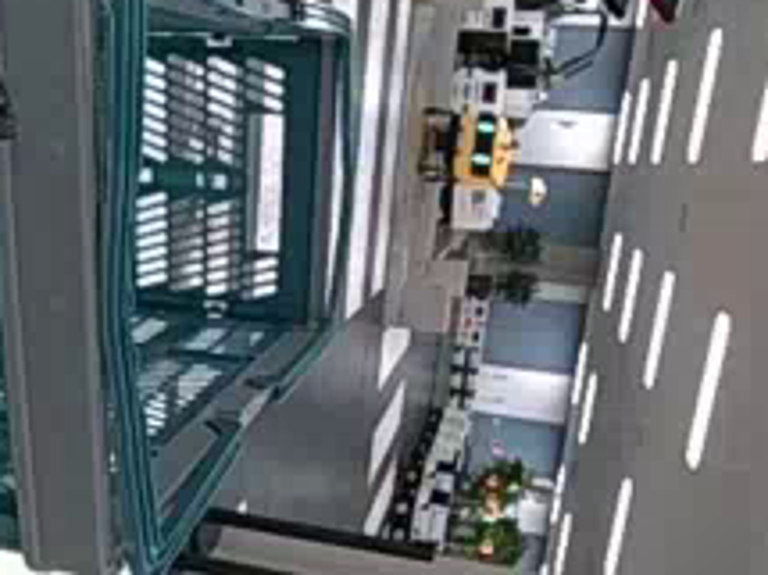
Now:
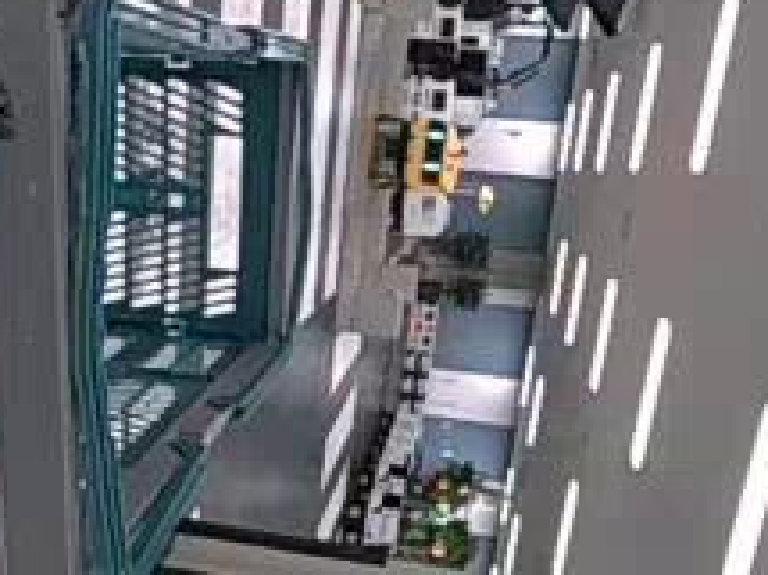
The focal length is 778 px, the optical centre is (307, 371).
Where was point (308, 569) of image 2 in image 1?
[352, 563]
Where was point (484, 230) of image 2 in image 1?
[535, 224]
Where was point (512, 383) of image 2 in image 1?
[564, 380]
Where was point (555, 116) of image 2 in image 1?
[610, 106]
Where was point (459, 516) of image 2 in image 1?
[508, 513]
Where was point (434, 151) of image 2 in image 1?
[484, 144]
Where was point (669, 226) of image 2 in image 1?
[729, 218]
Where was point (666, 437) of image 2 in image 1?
[723, 435]
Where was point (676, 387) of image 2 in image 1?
[736, 384]
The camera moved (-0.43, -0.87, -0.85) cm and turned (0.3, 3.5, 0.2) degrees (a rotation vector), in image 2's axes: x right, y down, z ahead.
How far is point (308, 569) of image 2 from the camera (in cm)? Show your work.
In image 1: (352, 563)
Lens distortion: small
Corrected for the turn = (352, 563) rotated by (-0.3, -3.5, -0.2) degrees = (305, 567)
Disparity in x = 305 - 308 = -3 px, too small to triangulate
Depth by eye ≈ 314.4 cm
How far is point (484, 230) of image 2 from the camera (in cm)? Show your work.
In image 1: (535, 224)
Lens distortion: small
Corrected for the turn = (535, 224) rotated by (-0.3, -3.5, -0.2) degrees = (484, 230)
Disparity in x = 484 - 484 = 0 px, too small to triangulate
Depth by eye ≈ 1131.1 cm
